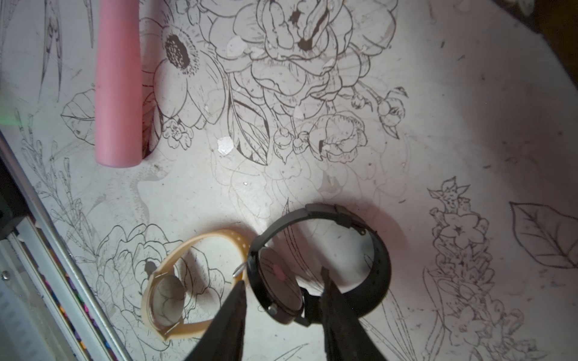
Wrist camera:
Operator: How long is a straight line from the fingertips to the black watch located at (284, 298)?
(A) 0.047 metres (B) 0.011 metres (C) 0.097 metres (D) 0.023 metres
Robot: (B) 0.011 metres
